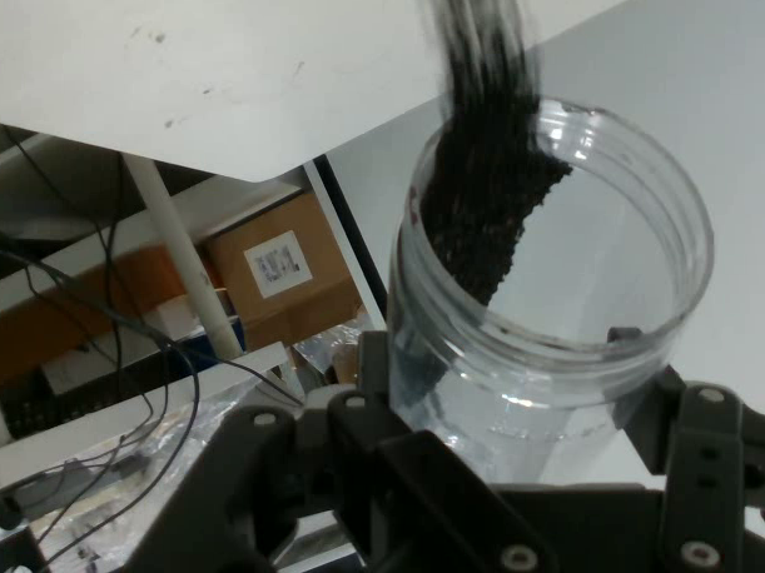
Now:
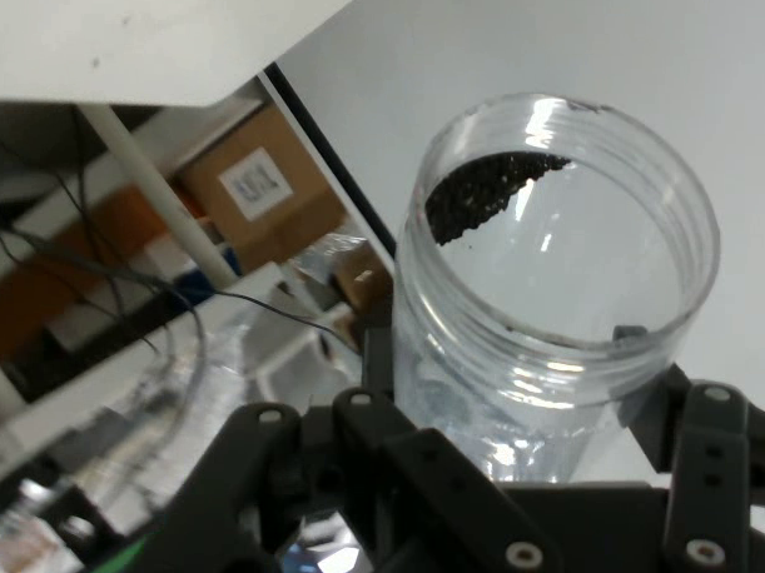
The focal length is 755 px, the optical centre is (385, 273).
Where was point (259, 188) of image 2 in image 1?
[281, 269]
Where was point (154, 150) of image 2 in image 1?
[189, 216]
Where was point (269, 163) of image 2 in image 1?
[296, 247]
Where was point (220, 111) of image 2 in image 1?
[261, 191]
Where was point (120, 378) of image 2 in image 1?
[110, 430]
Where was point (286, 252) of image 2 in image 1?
[295, 335]
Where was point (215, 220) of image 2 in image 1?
[232, 293]
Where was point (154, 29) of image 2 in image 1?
[230, 103]
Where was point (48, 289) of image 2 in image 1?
[54, 329]
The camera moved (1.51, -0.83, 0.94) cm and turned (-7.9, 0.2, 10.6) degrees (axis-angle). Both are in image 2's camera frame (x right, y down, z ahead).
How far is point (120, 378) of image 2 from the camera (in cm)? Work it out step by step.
Match in image 1: (110, 430)
Lens distortion: small
Without the rotation = (110, 430) rotated by (7.9, -0.2, -10.6) degrees = (137, 371)
Shift in x = 137 - 120 = 17 px
Pixels from centre = 137 - 385 = -248 px
Depth = (focal length · move right - pixels from centre · move ahead) / shift = (755 · 1.51 - (-248) · 0.94) / 17 = (1140.05 - (-233.12)) / 17 = 1373.17 / 17 = 80.8 cm
